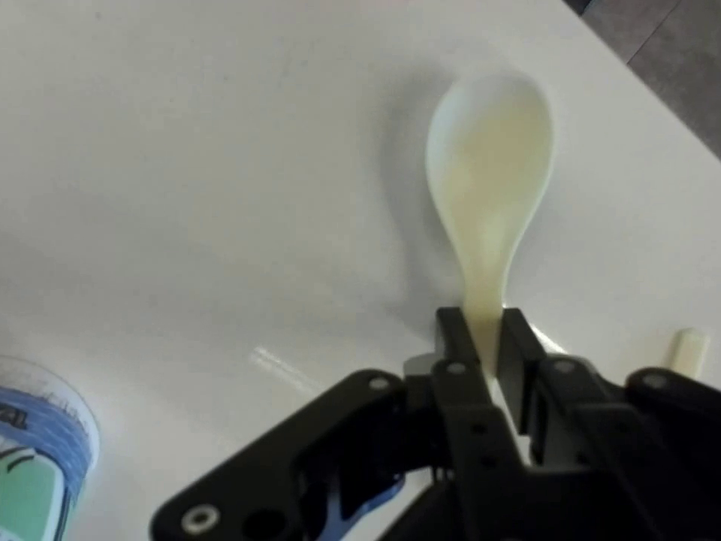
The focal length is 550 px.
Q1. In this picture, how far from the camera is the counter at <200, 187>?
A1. 16.6 centimeters.

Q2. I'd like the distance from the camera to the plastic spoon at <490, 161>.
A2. 16.0 centimeters.

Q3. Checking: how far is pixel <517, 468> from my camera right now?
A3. 8.6 centimeters.

